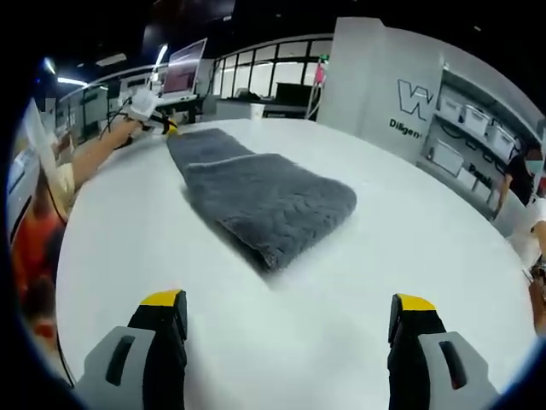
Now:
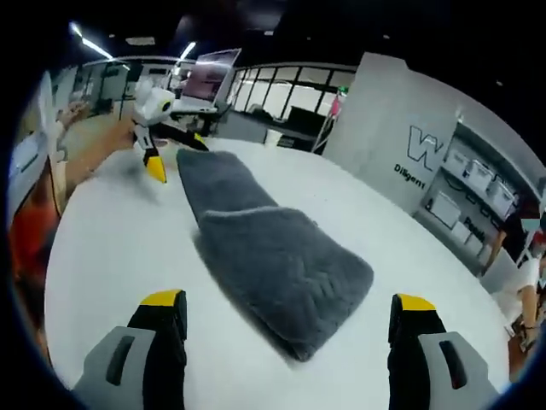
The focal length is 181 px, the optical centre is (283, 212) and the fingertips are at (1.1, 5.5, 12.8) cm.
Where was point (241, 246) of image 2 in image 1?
[218, 183]
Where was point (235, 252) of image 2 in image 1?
[213, 188]
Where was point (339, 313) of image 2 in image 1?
[312, 222]
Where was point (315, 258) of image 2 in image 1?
[290, 185]
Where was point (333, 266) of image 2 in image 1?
[309, 190]
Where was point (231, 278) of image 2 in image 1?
[210, 208]
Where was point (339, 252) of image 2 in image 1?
[317, 179]
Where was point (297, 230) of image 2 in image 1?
[273, 167]
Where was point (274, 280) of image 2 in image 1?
[247, 203]
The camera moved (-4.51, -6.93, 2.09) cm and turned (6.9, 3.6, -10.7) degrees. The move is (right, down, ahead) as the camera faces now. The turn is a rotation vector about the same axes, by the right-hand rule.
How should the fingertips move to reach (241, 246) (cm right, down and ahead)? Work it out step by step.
In image 1: (218, 183)
Lens distortion: too large to triangulate
Depth by eye ≈ 20.7 cm
Right of the camera = (x − centre x) × depth / focal length = (241 − 283) × 20.7 / 181 = -4.8 cm
Down from the camera = (y − centre y) × depth / focal length = (246 − 212) × 20.7 / 181 = 3.9 cm
From the fingertips = (right, down, depth) − fingertips = (-4.8, 3.9, 20.7) − (1.1, 5.5, 12.8) = (-5.9, -1.6, 7.9) cm
If I closed now, would that point be between the fingertips? no
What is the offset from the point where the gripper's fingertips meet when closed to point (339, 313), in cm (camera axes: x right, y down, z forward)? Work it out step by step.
In image 1: (312, 222)
Lens distortion: too large to triangulate
Depth by eye ≈ 16.8 cm
Right of the camera ≈ 6.1 cm
Down from the camera ≈ 10.9 cm
From the fingertips = (right, down, depth) − fingertips = (6.1, 10.9, 16.8) − (1.1, 5.5, 12.8) = (5.0, 5.4, 4.0) cm
If I closed now, would that point be between the fingertips? no
